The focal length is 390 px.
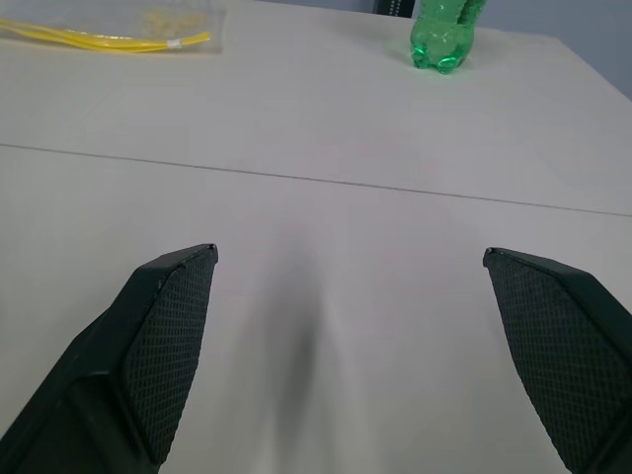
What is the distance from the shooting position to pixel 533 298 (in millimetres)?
80

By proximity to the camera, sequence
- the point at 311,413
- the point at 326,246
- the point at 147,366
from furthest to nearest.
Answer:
1. the point at 326,246
2. the point at 311,413
3. the point at 147,366

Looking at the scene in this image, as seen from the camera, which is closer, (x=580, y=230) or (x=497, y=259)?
(x=497, y=259)

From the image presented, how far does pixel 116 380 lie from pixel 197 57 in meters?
0.395

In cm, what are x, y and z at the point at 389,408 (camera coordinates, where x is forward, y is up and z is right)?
(14.5, -6.4, 2.9)

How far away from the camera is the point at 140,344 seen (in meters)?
0.061

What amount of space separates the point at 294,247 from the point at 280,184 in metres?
0.057

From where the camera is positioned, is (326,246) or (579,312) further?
(326,246)

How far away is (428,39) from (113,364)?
1.418 feet

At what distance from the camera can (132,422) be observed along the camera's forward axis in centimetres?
6.0

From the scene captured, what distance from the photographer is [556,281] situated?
7.3cm

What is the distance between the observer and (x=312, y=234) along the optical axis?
21.2 centimetres

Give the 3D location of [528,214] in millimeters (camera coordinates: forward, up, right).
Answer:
(246, 14, 139)

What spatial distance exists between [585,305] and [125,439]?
0.079 m

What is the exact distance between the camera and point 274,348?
160mm

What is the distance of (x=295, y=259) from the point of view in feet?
0.643

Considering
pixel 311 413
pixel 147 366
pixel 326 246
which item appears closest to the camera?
pixel 147 366

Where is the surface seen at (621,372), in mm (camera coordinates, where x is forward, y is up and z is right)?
(58, -20, 46)

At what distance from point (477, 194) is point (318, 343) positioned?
161 mm

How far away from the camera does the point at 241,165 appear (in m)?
0.254

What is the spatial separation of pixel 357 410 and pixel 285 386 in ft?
0.093

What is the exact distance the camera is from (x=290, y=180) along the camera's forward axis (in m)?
0.247

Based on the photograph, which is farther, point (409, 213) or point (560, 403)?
point (409, 213)
